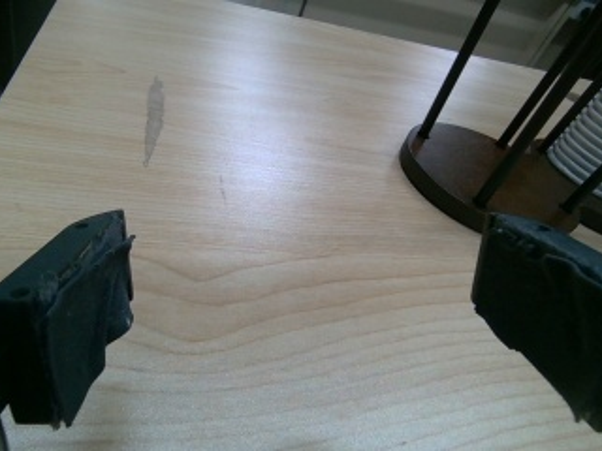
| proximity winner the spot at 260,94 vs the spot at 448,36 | The spot at 260,94 |
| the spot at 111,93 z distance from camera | 220 millimetres |
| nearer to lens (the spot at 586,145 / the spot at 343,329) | The spot at 343,329 |
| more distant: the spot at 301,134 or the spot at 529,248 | The spot at 301,134 |
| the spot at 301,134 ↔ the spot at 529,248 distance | 180 millimetres |
